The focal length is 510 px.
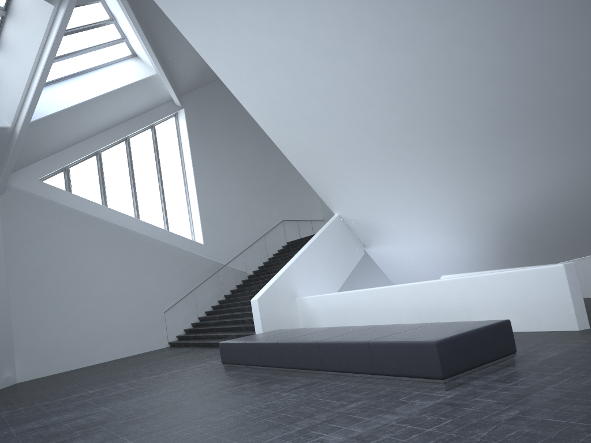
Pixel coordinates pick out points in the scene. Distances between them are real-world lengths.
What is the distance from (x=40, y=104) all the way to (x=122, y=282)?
6.39 m

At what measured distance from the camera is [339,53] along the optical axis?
10.7 m

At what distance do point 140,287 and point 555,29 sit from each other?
600 inches

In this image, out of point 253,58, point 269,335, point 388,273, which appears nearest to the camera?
point 269,335

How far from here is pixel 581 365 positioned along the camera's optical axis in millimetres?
5974

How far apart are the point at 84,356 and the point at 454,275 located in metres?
11.7

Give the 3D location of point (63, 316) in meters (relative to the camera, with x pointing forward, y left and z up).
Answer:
(16.06, 7.29, -3.00)

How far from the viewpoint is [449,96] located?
10.0 metres

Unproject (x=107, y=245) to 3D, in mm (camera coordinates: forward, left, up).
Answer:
(17717, 6503, -829)

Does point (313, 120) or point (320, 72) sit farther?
point (313, 120)

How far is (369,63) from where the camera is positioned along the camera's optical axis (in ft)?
34.2

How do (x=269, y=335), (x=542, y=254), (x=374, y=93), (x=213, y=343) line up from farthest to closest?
(x=213, y=343) → (x=542, y=254) → (x=374, y=93) → (x=269, y=335)

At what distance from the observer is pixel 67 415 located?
8292mm

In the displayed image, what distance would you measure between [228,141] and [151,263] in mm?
7198

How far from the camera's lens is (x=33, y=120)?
48.4 ft

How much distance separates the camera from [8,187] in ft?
51.2

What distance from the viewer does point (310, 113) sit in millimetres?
13390

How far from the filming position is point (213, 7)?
11569 mm

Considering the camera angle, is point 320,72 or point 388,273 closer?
point 320,72

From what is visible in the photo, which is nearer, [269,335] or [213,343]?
[269,335]

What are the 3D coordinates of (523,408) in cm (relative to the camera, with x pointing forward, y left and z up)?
(473, -211, -173)

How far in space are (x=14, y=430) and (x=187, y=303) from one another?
12.0 metres

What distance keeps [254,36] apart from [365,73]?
280 cm
